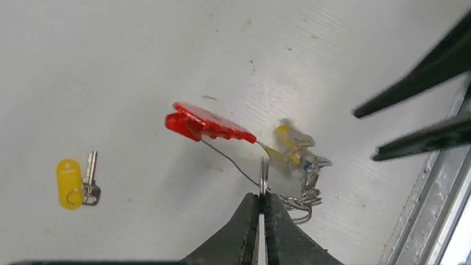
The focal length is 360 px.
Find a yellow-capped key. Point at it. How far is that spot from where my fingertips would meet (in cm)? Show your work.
Where the fingertips would meet: at (264, 199), depth ≈ 14.9 cm
Yellow-capped key: at (71, 188), depth ≈ 34.1 cm
Ahead = object depth − fingertip depth = 34.1 − 14.9 = 19.2 cm
Right of the fingertips ≈ -18.4 cm
Down from the fingertips ≈ 1.3 cm
Total distance = √(ahead² + right² + down²) = √(19.2² + (-18.4)² + 1.3²) = 26.6 cm
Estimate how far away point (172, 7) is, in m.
0.366
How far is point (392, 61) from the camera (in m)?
0.388
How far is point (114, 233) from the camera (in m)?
0.346
